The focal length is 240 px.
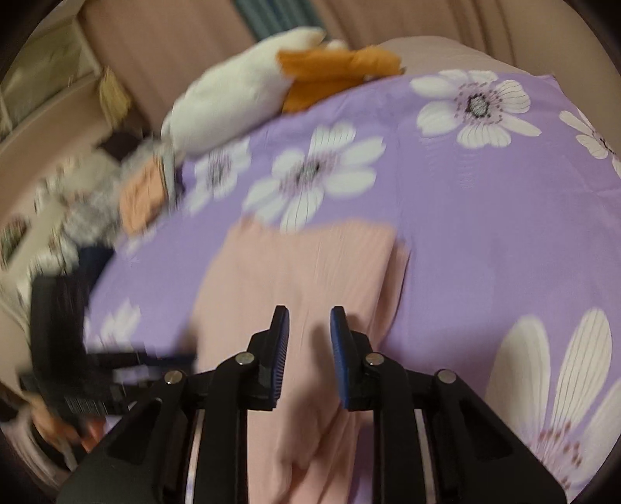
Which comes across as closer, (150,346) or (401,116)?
(150,346)

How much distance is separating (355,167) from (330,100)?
7.91 inches

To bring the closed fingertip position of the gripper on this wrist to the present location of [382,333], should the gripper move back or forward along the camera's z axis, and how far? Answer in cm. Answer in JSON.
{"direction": "forward", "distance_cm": 3.4}

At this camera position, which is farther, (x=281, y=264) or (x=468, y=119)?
(x=468, y=119)

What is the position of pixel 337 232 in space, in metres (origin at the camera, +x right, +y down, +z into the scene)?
(0.023, -0.019, 0.202)

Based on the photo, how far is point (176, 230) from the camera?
1.582 ft

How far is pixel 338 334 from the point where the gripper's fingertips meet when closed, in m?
0.035

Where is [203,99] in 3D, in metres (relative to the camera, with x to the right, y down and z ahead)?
(-0.254, -0.366, 0.433)

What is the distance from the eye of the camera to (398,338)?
0.158 m

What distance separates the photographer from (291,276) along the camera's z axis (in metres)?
0.199

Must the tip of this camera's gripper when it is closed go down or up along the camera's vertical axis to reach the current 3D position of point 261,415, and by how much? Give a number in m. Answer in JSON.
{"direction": "down", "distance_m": 0.073}

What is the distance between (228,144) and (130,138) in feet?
4.184

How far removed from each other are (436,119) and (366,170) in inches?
7.02

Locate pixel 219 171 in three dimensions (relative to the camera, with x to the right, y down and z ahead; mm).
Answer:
(-233, -210, 550)

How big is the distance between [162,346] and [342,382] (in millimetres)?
290

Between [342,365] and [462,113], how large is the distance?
0.436 metres

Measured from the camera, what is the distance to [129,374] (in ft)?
0.495

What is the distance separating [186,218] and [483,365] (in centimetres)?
58.3

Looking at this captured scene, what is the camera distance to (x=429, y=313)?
6.24 inches

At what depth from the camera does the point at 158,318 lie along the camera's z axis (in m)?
0.301

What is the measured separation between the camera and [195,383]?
6.8 centimetres

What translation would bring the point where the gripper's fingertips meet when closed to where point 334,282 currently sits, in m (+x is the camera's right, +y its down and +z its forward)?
(0.016, -0.016, 0.045)

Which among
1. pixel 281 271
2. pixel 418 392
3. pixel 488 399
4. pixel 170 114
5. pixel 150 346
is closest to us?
pixel 418 392

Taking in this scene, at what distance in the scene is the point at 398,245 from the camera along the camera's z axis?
0.634 feet

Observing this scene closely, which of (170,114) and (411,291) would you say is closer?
(411,291)

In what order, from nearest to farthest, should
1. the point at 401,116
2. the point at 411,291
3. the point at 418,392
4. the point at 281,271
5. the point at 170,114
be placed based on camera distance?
the point at 418,392, the point at 411,291, the point at 281,271, the point at 401,116, the point at 170,114

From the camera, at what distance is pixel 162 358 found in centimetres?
17.6
